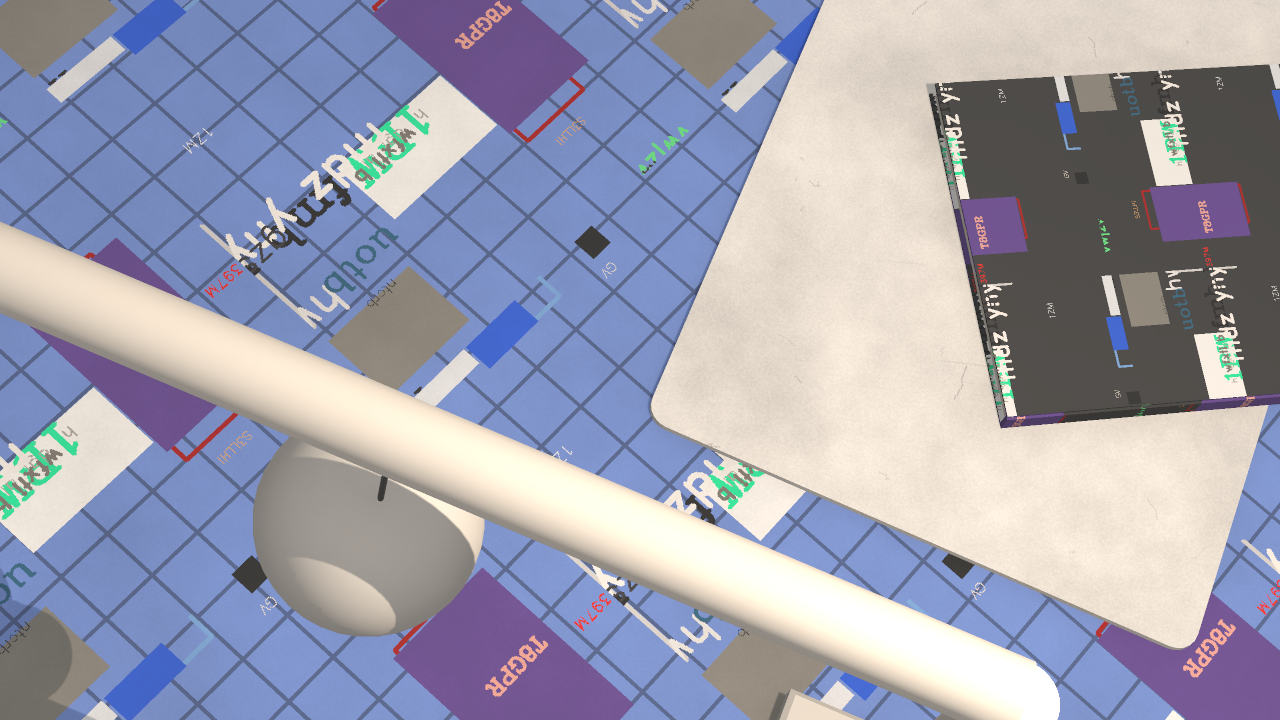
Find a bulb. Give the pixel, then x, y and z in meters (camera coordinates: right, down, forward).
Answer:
[358, 544], at (-0.066, 0.044, 0.574)

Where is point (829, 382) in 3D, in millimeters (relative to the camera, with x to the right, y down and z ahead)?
(69, 8, 888)

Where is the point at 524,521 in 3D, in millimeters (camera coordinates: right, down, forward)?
(-25, 35, 529)

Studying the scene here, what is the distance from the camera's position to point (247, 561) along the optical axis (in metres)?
0.830

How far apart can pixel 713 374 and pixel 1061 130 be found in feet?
0.566

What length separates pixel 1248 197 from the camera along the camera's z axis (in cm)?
93.6

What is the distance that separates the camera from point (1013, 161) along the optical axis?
92.6 centimetres

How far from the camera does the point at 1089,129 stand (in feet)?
3.073

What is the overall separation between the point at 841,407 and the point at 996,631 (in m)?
0.098

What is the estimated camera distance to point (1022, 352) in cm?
89.5

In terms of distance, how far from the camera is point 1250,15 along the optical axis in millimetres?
981

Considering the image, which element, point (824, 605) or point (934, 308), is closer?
point (824, 605)

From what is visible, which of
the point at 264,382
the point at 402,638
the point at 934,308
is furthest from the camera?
the point at 934,308

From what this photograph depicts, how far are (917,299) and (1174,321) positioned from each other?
0.318 ft

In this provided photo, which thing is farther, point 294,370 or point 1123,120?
point 1123,120

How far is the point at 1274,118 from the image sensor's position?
95.2cm

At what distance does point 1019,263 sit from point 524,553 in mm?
218

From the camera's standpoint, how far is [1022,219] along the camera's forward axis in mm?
916
